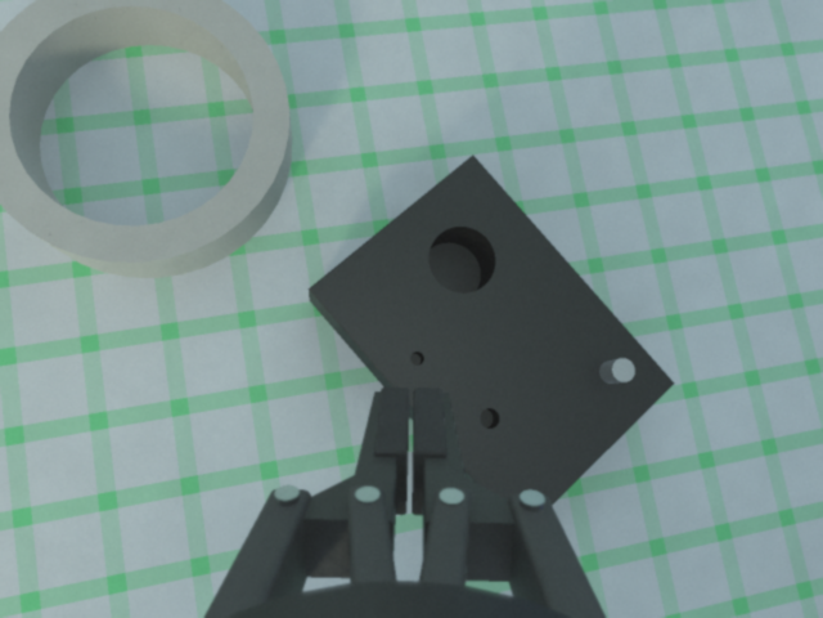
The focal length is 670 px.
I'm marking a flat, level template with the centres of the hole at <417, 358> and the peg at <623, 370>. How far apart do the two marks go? around 0.066 m
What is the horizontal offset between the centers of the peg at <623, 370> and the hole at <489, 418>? around 0.045 m
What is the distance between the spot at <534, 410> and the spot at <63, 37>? around 0.200 m
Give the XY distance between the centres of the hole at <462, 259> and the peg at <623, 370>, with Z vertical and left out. around 0.063 m
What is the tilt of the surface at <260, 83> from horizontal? around 0°
